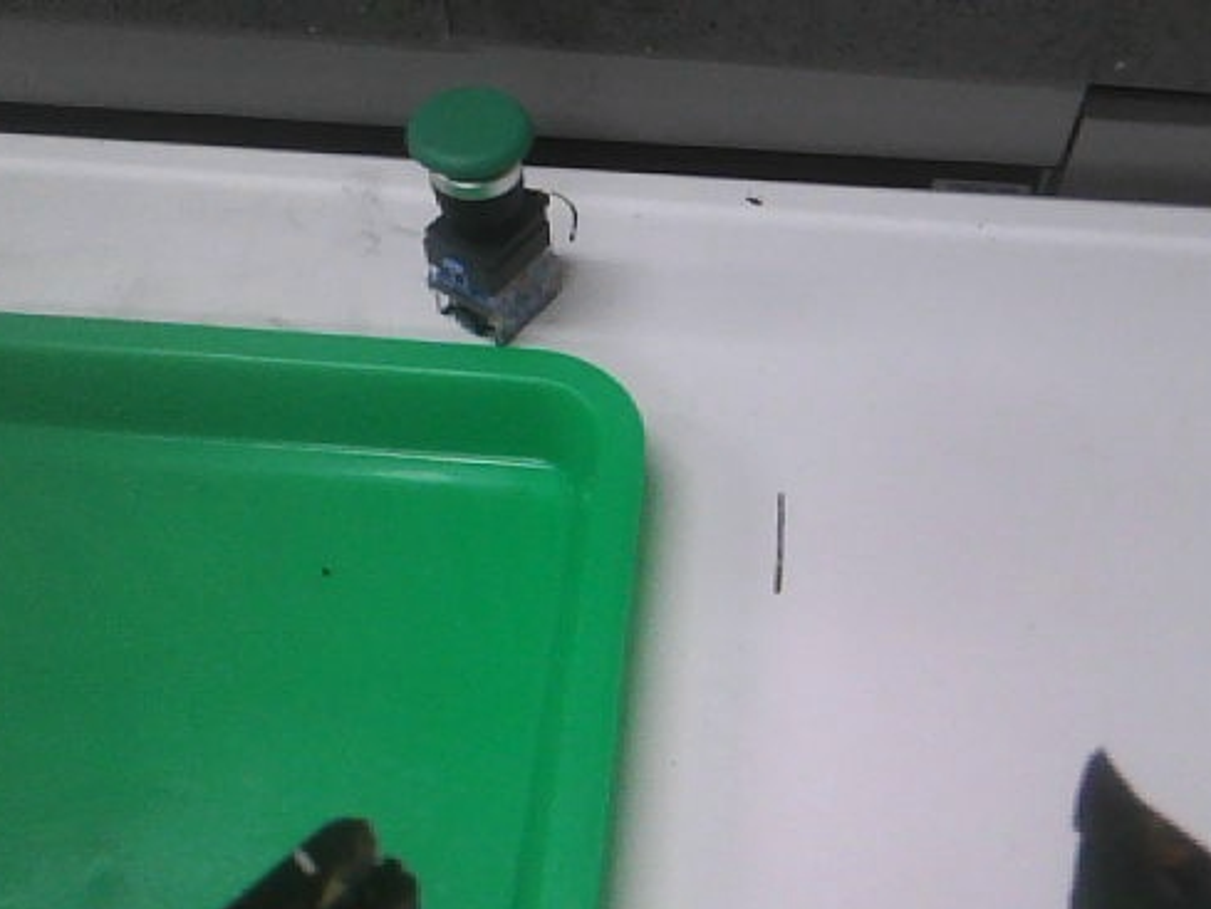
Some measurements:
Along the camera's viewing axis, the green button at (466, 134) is 36.6 cm out.
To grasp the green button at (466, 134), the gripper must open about 3.7 cm.
